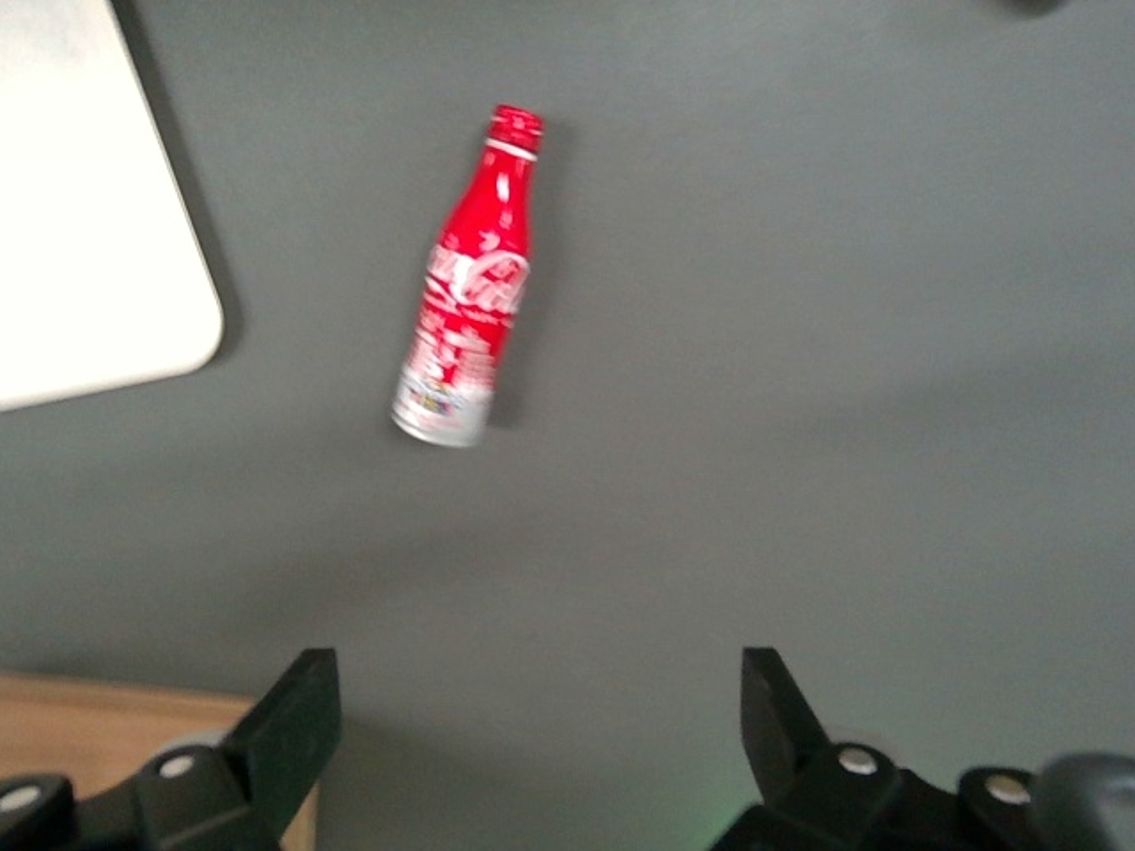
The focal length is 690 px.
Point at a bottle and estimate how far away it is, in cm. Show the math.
Location: (470, 286)
Endpoints: (433, 443), (519, 108)
Span in the image = sqrt((519 - 433)^2 + (443 - 108)^2) = 346 px
Actual span ≈ 18.9 cm
Depth = focal length * actual span / span in the image = 690 * 18.9 / 346 = 37.7 cm
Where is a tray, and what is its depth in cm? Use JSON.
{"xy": [89, 213], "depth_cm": 38.1}
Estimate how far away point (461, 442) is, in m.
0.401
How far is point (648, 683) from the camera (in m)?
0.505
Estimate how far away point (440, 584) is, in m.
0.469
